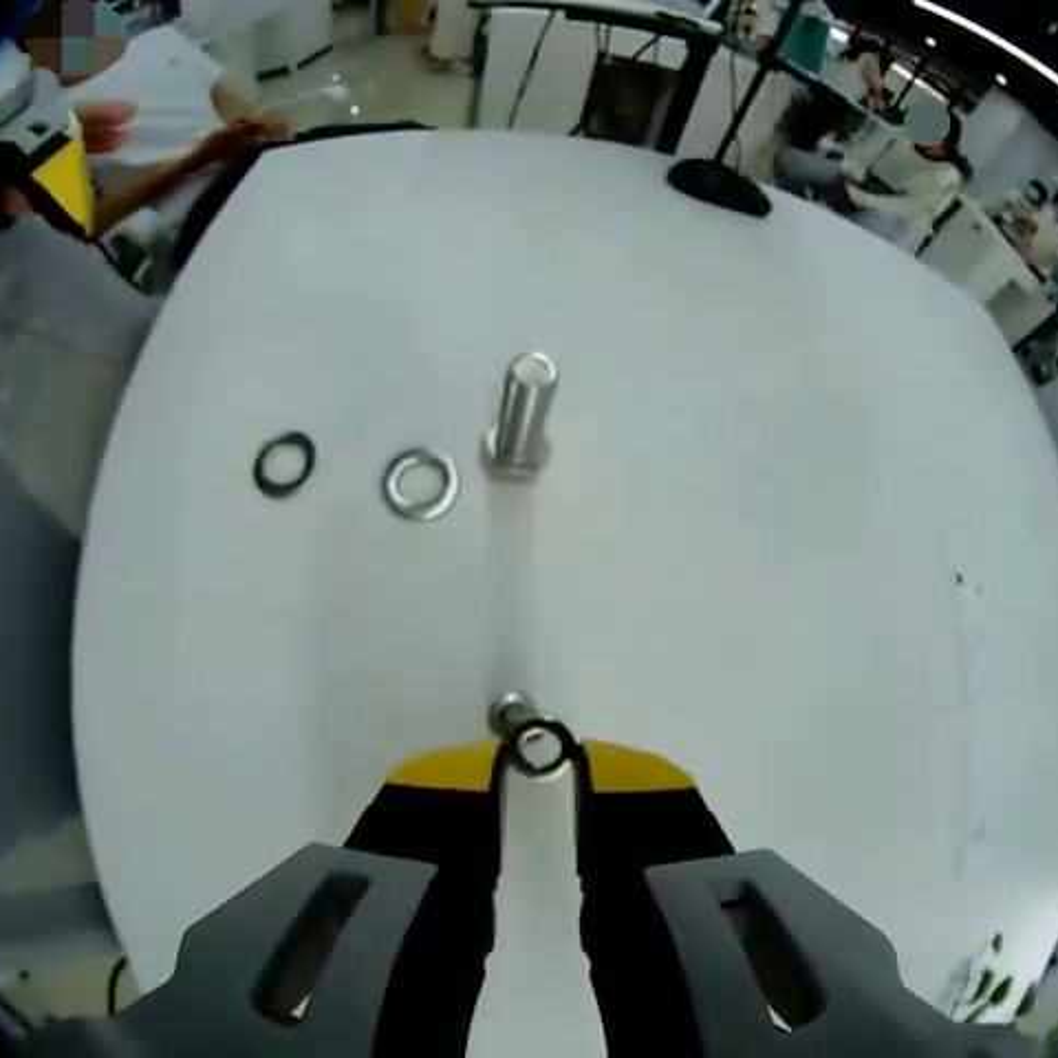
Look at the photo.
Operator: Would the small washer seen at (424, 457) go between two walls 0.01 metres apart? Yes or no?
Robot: no
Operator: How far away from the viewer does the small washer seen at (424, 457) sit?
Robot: roughly 21.4 centimetres
